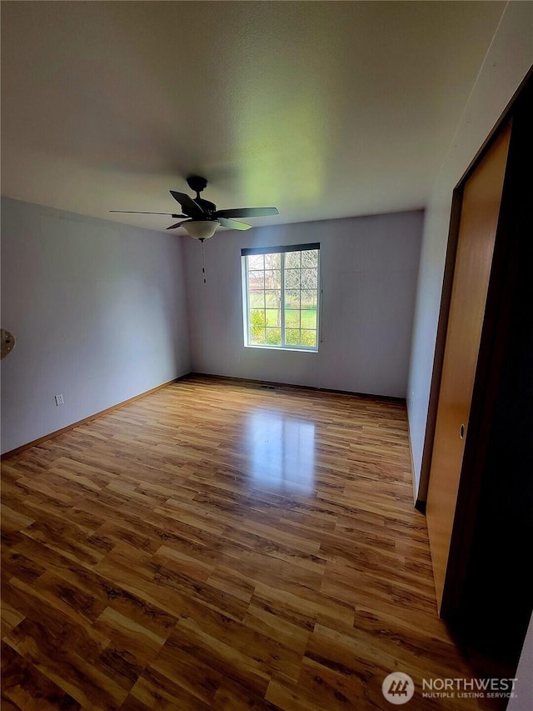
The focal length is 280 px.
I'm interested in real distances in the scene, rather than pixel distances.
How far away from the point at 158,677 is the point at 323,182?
3.16m

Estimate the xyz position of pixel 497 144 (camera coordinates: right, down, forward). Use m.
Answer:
(0.85, -0.77, 1.02)

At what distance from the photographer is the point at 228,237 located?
13.9 ft

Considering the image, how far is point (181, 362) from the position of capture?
16.0 feet

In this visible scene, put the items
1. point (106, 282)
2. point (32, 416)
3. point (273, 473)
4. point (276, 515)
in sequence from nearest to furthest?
point (276, 515)
point (273, 473)
point (32, 416)
point (106, 282)

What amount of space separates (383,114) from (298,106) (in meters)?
0.45

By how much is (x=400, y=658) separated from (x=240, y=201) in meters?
3.44

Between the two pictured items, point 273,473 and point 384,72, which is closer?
point 384,72

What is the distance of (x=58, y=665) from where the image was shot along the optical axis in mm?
1167

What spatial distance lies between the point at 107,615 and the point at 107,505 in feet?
2.64

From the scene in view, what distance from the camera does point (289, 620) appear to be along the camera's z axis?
1.31 metres

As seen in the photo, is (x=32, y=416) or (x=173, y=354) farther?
(x=173, y=354)

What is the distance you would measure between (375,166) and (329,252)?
1690 millimetres

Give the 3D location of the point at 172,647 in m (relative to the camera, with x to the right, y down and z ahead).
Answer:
(-0.41, 1.27, 1.21)

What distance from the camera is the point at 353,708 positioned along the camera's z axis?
1.03 metres

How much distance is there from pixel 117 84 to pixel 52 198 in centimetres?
199

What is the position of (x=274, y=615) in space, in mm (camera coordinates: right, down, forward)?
(38, 1237, 1327)

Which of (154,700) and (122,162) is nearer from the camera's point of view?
(154,700)

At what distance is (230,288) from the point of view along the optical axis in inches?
175

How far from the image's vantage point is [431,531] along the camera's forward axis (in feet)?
5.39

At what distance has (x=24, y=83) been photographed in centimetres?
117

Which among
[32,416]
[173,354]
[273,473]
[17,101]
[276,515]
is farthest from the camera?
[173,354]

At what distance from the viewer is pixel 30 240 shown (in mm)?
2680
